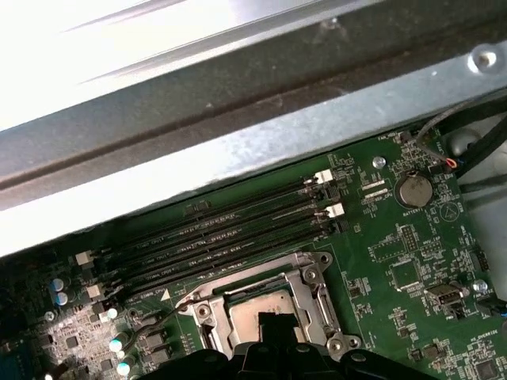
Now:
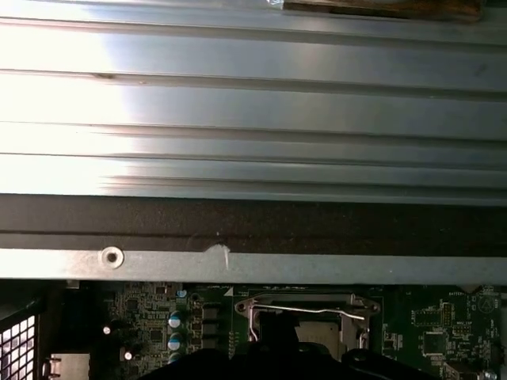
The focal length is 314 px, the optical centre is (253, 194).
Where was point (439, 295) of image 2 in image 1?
[393, 220]
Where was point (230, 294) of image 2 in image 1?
[167, 296]
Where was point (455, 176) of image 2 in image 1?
hidden
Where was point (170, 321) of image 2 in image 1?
[110, 345]
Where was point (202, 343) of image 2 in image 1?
[153, 358]
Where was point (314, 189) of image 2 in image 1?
hidden
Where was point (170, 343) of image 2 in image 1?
[120, 369]
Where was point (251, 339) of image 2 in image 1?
[202, 336]
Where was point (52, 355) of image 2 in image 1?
out of view
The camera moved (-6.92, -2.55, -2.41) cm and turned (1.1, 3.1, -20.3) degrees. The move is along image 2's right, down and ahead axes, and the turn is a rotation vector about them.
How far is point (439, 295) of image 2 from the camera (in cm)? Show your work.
In image 1: (393, 220)
Lens distortion: small
With the camera's turn undone = (393, 220) rotated by (-1.1, -3.1, 20.3) degrees = (356, 269)
Shift in x = 356 - 439 = -83 px
Pixels from centre = 356 - 253 = 103 px
Depth = (focal length * move right - pixels from centre * move ahead) / shift = (314 * (-6.92) - 103 * (-2.41)) / (-83) = (-2172.88 - (-248.23)) / (-83) = -1924.65 / (-83) = 23.2 cm
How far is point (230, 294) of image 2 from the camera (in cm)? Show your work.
In image 1: (167, 296)
Lens distortion: small
With the camera's turn undone = (167, 296) rotated by (-1.1, -3.1, 20.3) degrees = (116, 264)
Shift in x = 116 - 230 = -114 px
Pixels from centre = 116 - 253 = -137 px
Depth = (focal length * move right - pixels from centre * move ahead) / shift = (314 * (-6.92) - (-137) * (-2.41)) / (-114) = (-2172.88 - 330.17) / (-114) = -2503.05 / (-114) = 22.0 cm
